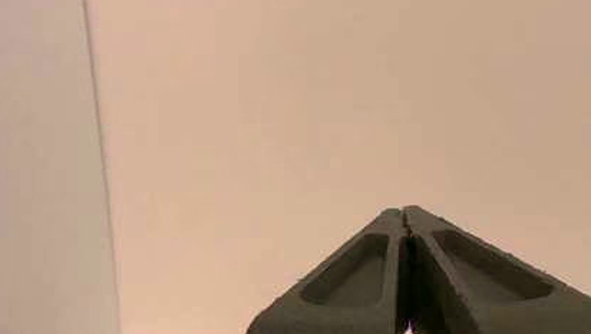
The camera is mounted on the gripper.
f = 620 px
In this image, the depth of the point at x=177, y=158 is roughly 54cm.
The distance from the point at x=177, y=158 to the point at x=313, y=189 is 12cm.
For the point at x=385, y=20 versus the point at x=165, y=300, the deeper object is the point at x=165, y=300.
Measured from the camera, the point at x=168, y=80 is 52cm away.
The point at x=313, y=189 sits 54cm from the camera.
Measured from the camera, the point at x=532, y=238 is 53cm away.
